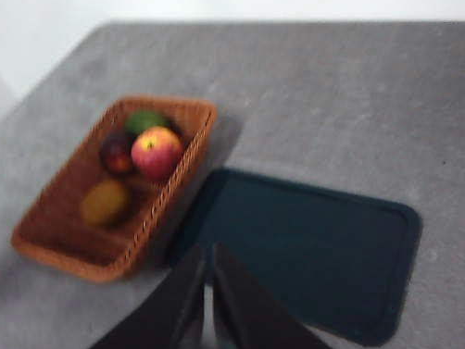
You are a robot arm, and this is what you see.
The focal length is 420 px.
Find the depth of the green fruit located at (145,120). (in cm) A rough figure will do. about 61 centimeters
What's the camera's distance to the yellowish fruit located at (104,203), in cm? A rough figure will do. about 56 centimeters
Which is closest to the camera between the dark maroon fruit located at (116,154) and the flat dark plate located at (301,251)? the flat dark plate
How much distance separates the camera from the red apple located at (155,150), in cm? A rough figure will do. about 55 centimeters
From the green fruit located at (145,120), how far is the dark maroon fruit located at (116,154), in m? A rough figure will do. about 0.07 meters
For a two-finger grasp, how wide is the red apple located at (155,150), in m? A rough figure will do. about 0.07 meters
